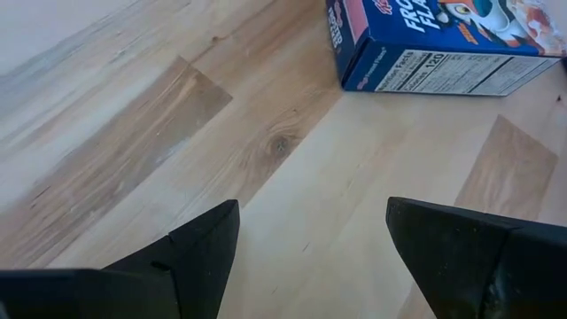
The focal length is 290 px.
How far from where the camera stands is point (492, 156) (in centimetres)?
17.7

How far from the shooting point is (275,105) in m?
0.16

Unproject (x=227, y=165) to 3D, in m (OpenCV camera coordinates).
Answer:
(-0.029, 0.001, 0.144)

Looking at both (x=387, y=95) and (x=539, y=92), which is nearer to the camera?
(x=387, y=95)

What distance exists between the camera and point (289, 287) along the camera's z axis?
5.02 inches

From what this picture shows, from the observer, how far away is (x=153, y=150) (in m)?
0.14

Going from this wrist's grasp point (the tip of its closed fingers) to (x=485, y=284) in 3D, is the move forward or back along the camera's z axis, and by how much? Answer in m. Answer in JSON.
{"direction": "back", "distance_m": 0.049}

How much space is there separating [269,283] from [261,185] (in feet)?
0.15

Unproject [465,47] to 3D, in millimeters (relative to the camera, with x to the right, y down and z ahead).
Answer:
(93, -59, 147)

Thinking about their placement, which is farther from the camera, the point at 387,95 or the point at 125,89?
the point at 387,95

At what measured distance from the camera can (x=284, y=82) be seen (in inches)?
6.67

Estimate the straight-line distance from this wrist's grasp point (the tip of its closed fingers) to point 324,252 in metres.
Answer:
0.04

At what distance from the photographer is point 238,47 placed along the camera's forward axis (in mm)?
173

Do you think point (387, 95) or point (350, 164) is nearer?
point (350, 164)

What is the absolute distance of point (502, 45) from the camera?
151 mm

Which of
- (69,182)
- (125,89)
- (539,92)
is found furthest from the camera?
(539,92)

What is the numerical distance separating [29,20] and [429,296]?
22.6 centimetres

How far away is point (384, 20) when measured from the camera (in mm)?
143

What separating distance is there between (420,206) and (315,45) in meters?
0.13

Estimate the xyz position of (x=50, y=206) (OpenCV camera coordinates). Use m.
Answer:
(-0.101, 0.019, 0.122)

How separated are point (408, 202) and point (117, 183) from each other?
0.12 m

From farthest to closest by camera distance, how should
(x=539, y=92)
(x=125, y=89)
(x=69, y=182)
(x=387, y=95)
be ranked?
(x=539, y=92) > (x=387, y=95) > (x=125, y=89) > (x=69, y=182)

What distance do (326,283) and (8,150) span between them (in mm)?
155

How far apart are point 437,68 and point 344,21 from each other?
5.8 cm

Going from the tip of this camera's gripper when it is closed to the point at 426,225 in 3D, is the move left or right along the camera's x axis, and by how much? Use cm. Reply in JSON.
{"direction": "right", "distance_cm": 2.9}

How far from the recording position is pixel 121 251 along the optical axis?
120 mm

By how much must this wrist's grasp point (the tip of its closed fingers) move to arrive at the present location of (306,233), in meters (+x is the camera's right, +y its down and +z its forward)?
(0.000, 0.015, 0.029)
